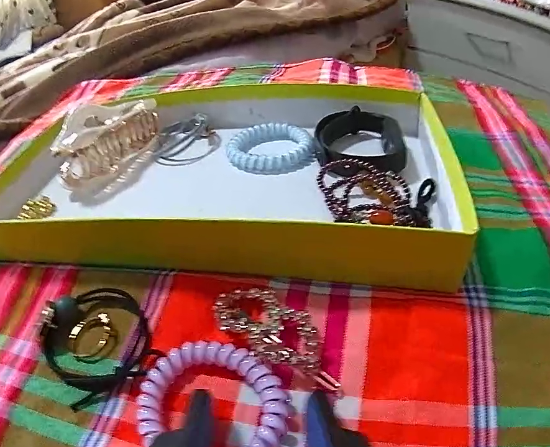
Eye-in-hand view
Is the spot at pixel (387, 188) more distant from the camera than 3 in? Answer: Yes
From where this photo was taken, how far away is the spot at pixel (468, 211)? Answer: 5.6 in
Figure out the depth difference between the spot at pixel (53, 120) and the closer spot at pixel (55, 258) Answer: 7.7 in
